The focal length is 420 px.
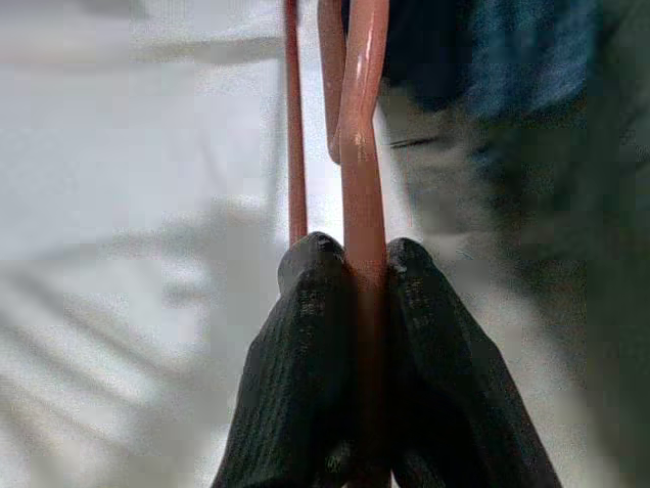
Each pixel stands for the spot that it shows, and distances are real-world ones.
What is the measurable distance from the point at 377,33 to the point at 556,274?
0.910 m

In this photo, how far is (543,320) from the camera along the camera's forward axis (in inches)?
34.07

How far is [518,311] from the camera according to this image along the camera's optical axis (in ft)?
2.881

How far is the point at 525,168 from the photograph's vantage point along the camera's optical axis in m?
0.900

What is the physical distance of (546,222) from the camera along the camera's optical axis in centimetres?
87.3

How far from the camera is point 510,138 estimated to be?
93.4 centimetres

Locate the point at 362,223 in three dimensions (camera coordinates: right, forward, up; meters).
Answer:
(0.008, 0.084, 0.004)

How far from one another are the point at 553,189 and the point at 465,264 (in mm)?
242

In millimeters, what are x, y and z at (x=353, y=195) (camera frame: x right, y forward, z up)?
(6, 86, 10)

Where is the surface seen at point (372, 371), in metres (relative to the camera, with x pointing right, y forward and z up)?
(0.008, 0.073, -0.022)

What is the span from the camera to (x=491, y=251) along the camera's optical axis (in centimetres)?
97.1

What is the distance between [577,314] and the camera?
80.8cm

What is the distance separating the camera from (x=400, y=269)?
0.076m

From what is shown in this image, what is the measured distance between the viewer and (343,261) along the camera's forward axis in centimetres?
8.3

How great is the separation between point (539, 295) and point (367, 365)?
3.092ft
